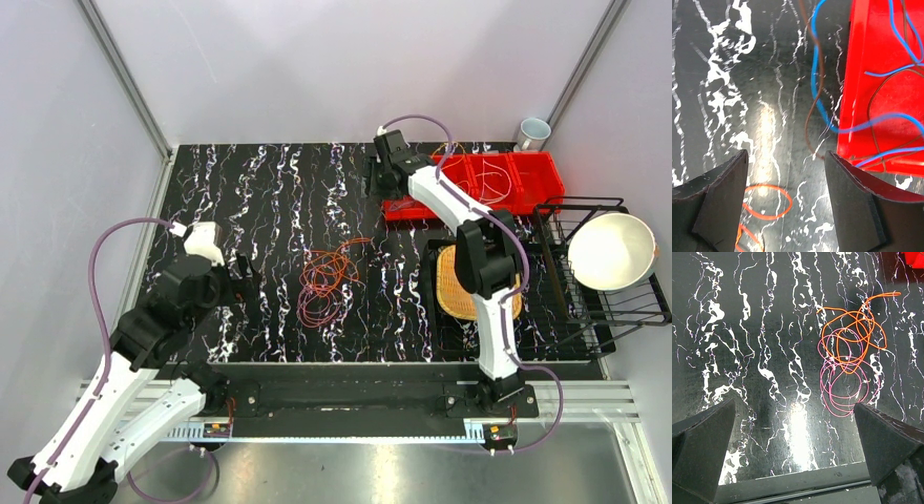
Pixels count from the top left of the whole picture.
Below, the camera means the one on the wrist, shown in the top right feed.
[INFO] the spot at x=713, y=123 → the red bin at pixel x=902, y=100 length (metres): 0.215
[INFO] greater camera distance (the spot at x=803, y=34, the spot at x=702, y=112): spot at x=702, y=112
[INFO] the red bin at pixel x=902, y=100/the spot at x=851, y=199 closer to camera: spot at x=851, y=199
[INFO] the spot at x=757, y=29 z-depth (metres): 0.221
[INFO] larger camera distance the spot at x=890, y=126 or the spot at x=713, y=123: spot at x=713, y=123
